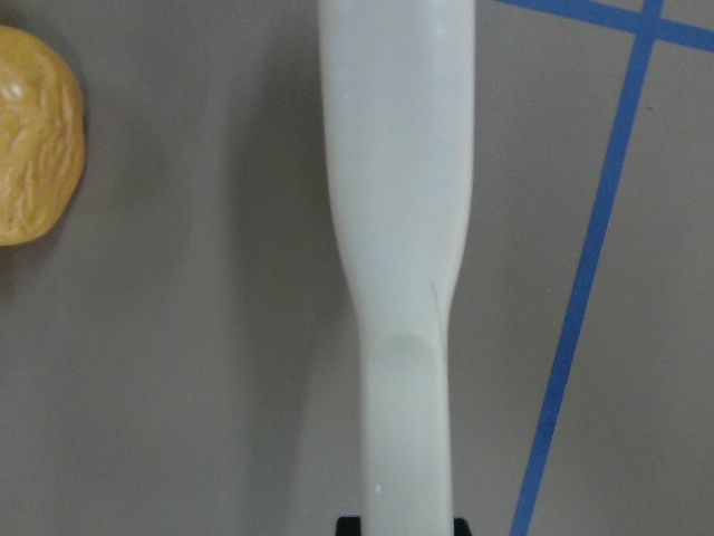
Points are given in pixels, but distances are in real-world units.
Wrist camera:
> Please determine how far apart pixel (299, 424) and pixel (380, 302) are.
Going straight from pixel (299, 424) to pixel (380, 302) covers 152mm.
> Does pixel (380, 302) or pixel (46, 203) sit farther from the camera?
Comparing pixel (380, 302) with pixel (46, 203), the object at greater depth is pixel (46, 203).
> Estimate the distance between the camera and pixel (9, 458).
From where the picture was taken, pixel (9, 458) is about 268mm away.
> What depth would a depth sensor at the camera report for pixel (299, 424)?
The depth at pixel (299, 424) is 274mm.
